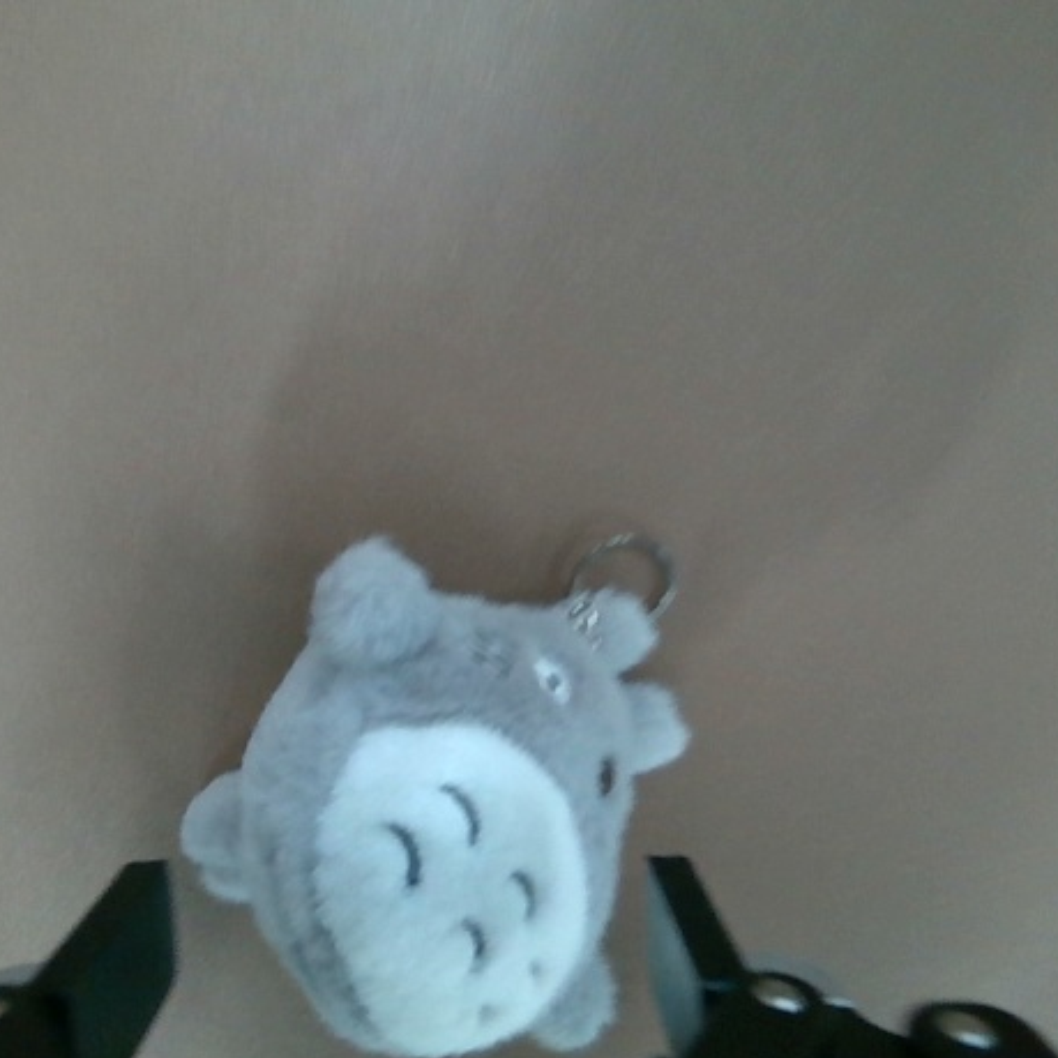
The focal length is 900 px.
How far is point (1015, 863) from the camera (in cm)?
23.5
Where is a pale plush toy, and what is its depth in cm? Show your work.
Location: (420, 819)
Edge pixels: (362, 1047), (483, 600)
Apparent span = sqrt((483 - 362)^2 + (1047 - 600)^2) = 463 px
True span: about 7.5 cm
Depth = focal length * true span / apparent span = 900 * 7.5 / 463 = 14.6 cm
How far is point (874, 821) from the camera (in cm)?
23.1
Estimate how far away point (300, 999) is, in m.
0.235
